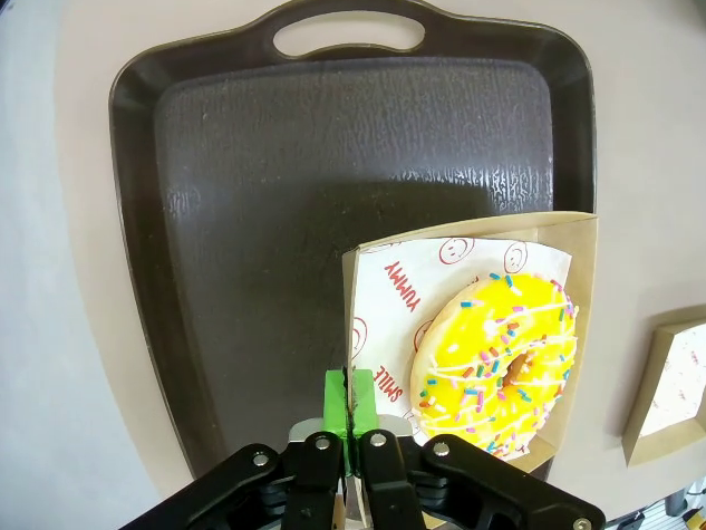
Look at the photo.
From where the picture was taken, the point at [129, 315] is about 10 inches away.
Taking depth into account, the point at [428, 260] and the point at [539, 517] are 4 inches apart.
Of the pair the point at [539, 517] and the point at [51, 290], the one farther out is the point at [51, 290].
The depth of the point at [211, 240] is 10 inches.
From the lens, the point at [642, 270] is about 10 inches away.
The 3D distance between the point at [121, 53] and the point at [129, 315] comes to 7 inches.
